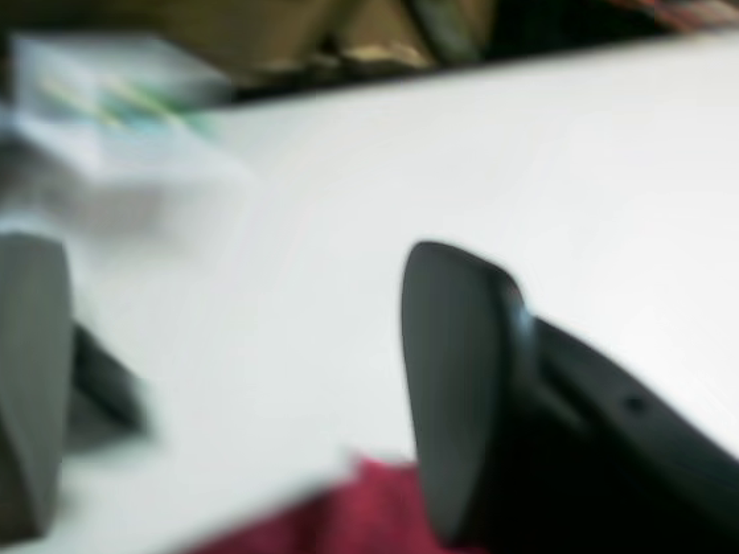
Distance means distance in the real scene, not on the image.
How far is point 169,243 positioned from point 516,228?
17.3 cm

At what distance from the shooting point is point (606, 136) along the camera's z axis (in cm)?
44.0

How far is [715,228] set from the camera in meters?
0.379

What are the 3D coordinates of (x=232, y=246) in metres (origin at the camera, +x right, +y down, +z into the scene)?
(-0.071, -0.015, 0.368)

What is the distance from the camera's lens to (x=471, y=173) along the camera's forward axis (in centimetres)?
41.4

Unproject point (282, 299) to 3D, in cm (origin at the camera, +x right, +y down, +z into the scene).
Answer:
(-4.2, 1.1, 34.1)

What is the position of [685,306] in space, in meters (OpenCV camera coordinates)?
(0.131, 0.014, 0.338)

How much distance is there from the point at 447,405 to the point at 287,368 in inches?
8.77

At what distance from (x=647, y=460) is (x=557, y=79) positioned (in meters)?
0.448

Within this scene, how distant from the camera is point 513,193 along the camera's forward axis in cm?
39.9

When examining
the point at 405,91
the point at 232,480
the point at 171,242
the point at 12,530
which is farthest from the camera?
the point at 405,91

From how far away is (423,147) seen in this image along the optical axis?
1.422 ft

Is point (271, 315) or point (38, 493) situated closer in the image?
point (38, 493)

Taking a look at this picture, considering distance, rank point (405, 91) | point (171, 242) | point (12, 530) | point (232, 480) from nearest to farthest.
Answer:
1. point (12, 530)
2. point (232, 480)
3. point (171, 242)
4. point (405, 91)

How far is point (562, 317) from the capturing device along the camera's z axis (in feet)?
1.087

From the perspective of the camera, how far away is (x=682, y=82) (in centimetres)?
48.6

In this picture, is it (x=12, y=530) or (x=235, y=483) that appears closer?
(x=12, y=530)

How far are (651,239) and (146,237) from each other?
24.6cm

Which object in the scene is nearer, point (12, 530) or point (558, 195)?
point (12, 530)

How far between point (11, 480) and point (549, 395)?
0.195ft

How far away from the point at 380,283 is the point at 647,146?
17.8 centimetres

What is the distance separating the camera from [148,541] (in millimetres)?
243

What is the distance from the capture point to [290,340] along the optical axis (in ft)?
1.055
